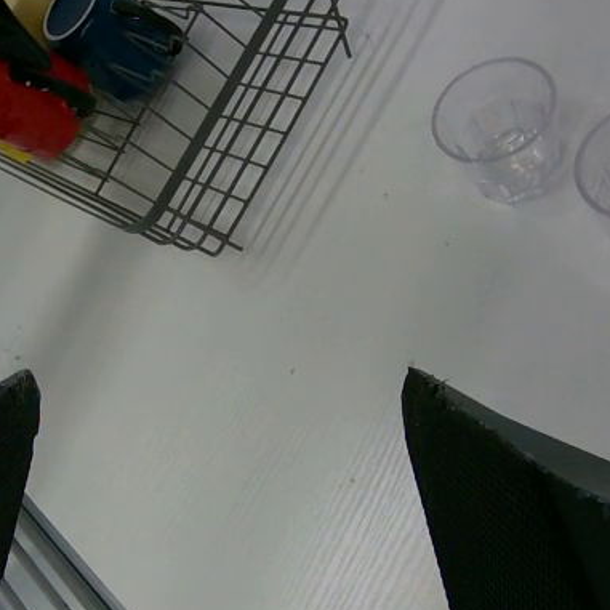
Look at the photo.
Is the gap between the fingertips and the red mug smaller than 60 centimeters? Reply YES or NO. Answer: YES
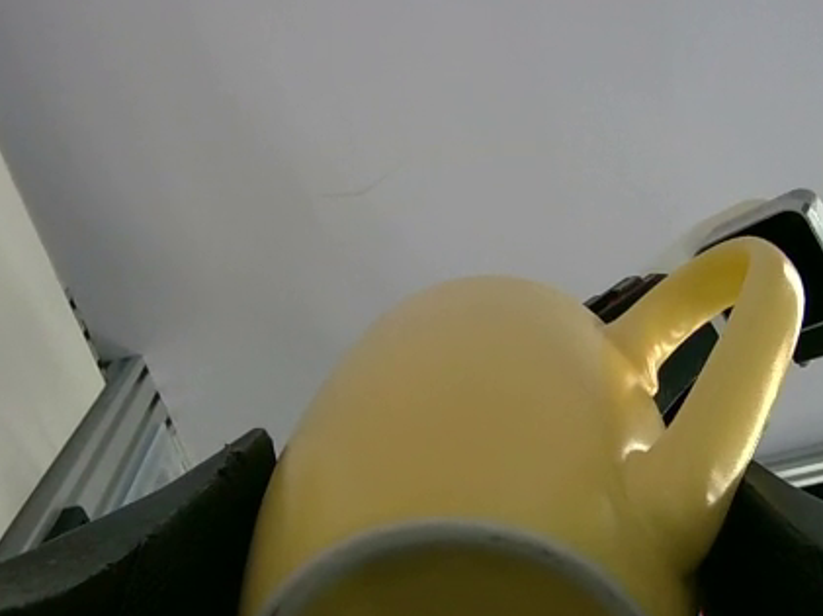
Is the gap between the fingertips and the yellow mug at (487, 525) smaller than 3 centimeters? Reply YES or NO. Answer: NO
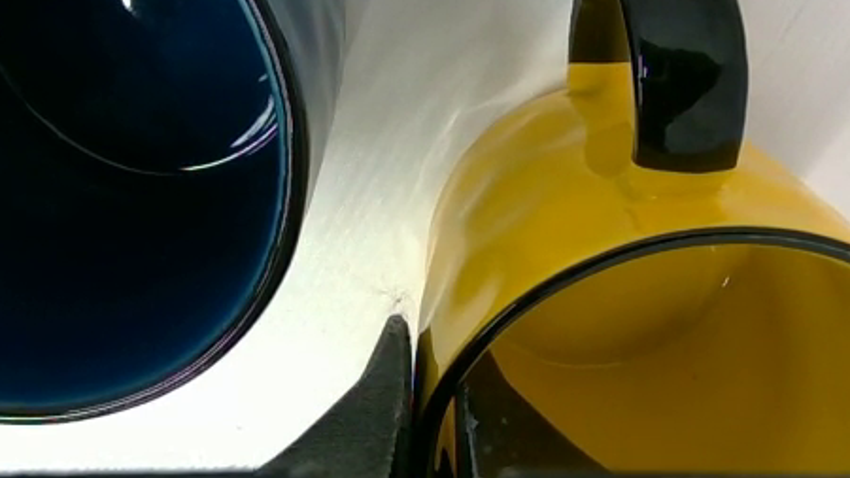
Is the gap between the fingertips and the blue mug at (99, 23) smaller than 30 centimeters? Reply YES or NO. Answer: YES
